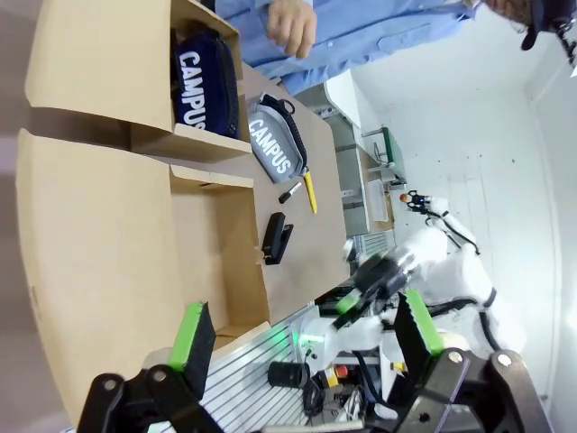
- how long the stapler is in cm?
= 12
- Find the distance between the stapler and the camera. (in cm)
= 69
